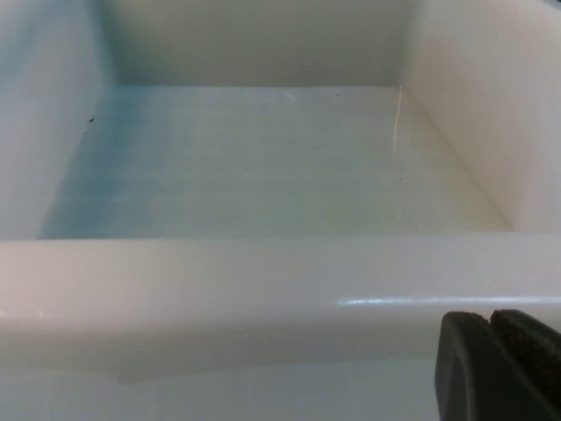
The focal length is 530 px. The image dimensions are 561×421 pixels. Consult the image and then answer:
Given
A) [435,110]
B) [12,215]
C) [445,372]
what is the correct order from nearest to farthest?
1. [445,372]
2. [12,215]
3. [435,110]

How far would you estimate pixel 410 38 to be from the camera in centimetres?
57.1

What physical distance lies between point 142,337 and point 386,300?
0.055 metres

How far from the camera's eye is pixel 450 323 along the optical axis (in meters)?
0.110

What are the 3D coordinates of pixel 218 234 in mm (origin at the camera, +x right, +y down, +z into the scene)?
(-43, 17, 370)

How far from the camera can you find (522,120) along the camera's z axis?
1.254 feet

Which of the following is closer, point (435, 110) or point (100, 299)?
point (100, 299)

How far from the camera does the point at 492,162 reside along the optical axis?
421 millimetres

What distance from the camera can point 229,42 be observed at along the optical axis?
56.9 cm

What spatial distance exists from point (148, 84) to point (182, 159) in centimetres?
17.4

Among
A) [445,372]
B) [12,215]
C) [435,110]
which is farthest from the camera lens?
[435,110]

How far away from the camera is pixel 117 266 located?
0.124 metres

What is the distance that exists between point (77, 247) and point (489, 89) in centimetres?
38.2

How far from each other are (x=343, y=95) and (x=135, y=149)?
0.240m

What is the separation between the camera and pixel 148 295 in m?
0.117

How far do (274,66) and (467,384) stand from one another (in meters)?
0.528

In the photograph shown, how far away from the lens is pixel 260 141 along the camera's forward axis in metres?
0.488

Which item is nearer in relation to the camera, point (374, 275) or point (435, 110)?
point (374, 275)

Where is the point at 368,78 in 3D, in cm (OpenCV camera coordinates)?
(9.9, -14.9, 59.8)

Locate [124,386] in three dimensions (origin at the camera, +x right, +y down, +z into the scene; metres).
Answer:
(-0.037, 0.042, 0.126)

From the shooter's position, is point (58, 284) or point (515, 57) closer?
point (58, 284)

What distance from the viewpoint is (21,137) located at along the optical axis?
1.154ft

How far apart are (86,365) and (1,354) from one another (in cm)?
1.8
